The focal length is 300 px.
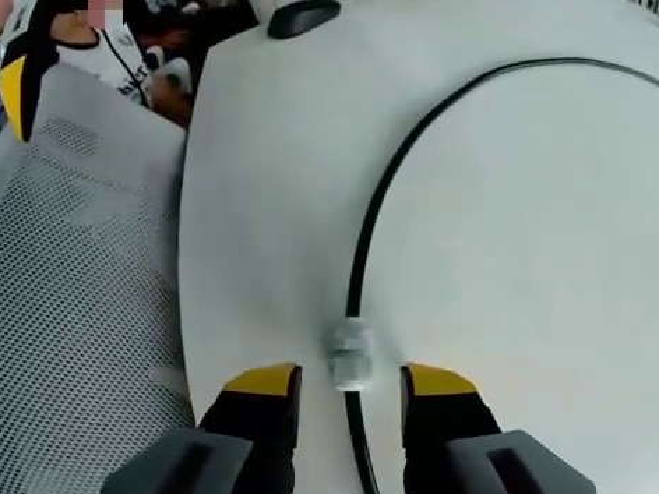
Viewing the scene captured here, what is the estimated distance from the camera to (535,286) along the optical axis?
0.122 m

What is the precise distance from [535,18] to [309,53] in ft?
0.992

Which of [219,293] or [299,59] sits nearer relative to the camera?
[219,293]

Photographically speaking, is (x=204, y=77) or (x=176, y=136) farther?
(x=204, y=77)

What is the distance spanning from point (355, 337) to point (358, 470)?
68 millimetres

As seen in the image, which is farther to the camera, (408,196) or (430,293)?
(408,196)

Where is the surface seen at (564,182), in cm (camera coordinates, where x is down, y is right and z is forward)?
(-3.7, 14.6, 13.8)

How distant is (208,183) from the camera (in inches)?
8.25

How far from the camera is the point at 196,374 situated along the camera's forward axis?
148 millimetres

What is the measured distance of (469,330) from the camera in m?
0.124

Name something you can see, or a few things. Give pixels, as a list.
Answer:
- mesh chair (63, 296)

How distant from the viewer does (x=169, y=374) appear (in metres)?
0.167

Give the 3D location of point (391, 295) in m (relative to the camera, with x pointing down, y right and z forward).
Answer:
(0.024, 0.030, 0.142)

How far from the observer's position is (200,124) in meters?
0.251

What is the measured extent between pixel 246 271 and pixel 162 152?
16.1 centimetres

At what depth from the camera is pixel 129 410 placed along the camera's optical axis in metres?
0.138

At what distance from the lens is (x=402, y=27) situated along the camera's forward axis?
9.85 inches

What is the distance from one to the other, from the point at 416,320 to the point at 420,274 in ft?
0.077
